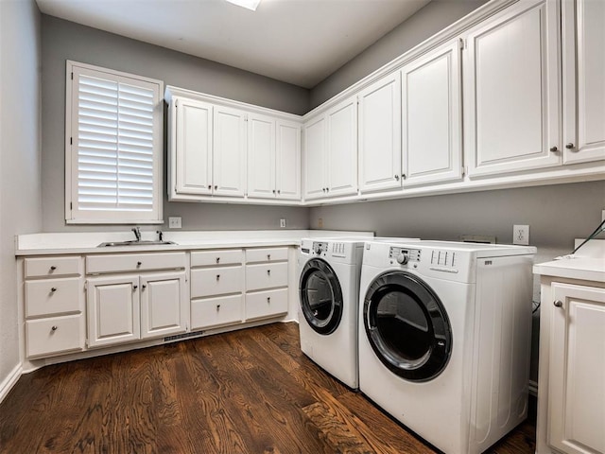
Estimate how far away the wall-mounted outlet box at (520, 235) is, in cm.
173.7
